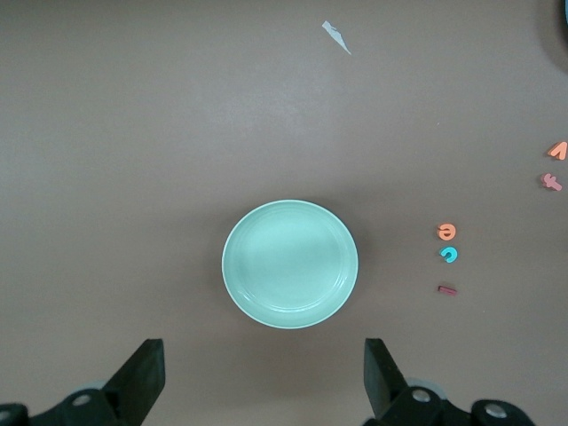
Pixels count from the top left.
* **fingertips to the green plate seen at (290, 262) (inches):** 14.0
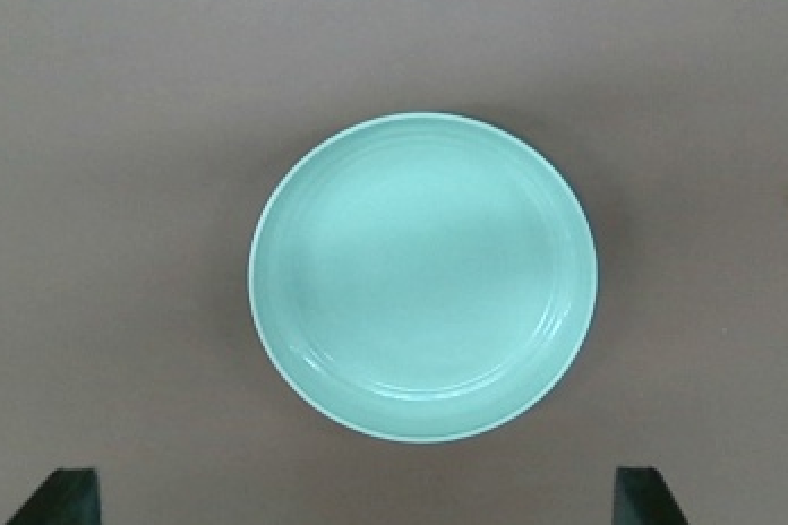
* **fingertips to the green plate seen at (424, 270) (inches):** 14.0
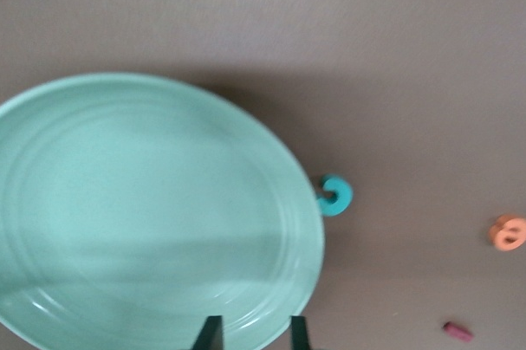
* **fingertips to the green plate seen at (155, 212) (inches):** 3.7
